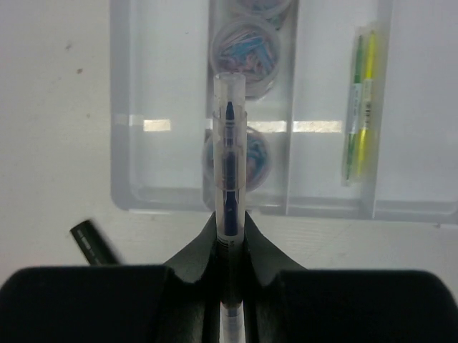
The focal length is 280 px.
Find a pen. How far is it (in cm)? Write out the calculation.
Location: (366, 103)
Edge pixels: (361, 174), (372, 31)
Span in pixels = √((372 - 361)² + (174 - 31)²) = 143 px
True span ≈ 13.9 cm
Distance from the camera = focal length × true span / span in pixels = 280 × 13.9 / 143 = 27.2 cm
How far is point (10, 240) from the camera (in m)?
0.318
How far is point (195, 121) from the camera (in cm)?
29.1
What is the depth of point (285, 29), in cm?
27.4
